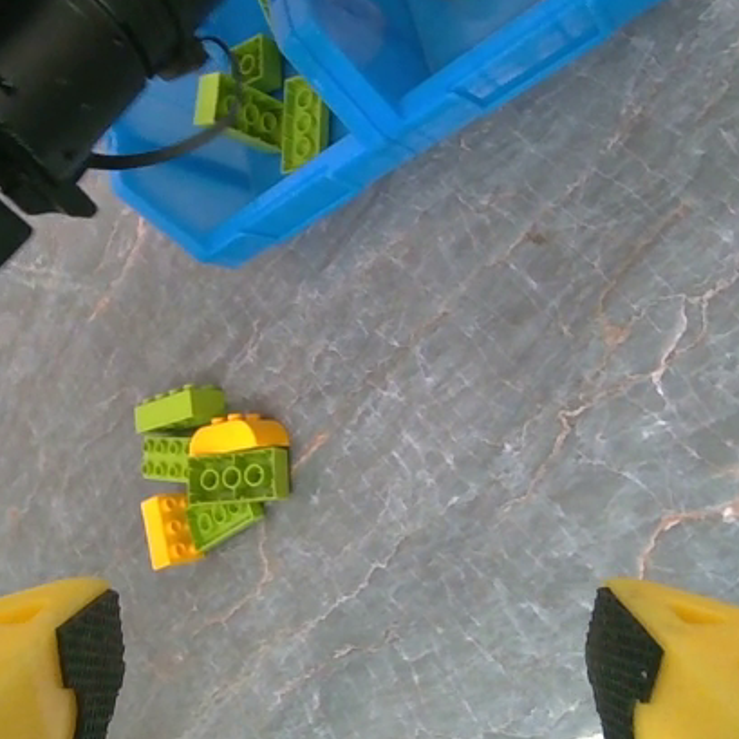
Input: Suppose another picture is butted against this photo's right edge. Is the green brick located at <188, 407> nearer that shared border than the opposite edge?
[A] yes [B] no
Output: [B] no
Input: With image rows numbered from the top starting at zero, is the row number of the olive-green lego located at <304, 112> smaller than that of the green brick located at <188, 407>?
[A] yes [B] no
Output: [A] yes
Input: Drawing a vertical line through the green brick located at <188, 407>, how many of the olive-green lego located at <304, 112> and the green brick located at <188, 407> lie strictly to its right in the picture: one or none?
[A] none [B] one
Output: [B] one
